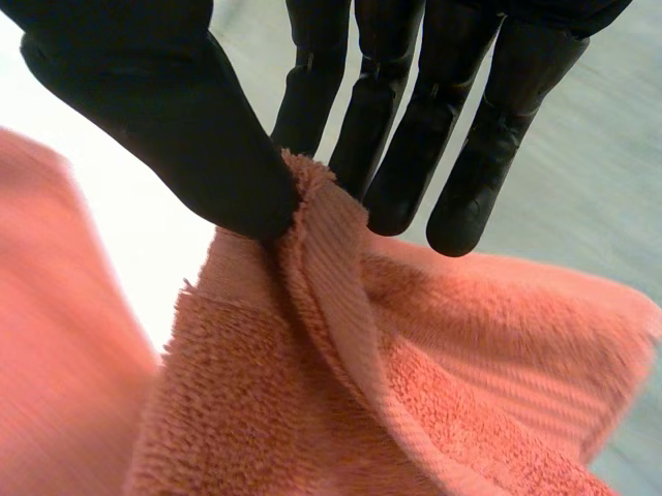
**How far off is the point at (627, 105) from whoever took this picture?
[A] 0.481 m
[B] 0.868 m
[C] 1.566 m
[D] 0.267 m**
A

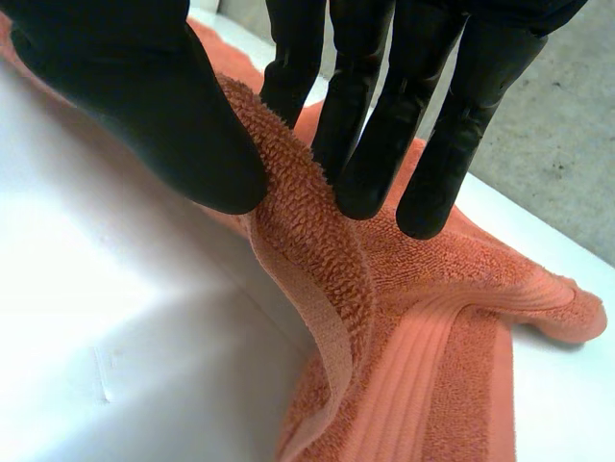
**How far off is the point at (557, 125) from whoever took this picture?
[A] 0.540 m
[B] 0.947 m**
A

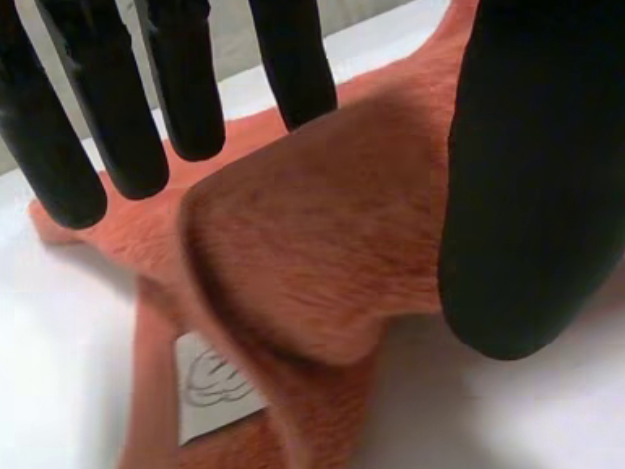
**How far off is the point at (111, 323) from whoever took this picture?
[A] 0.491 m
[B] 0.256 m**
B

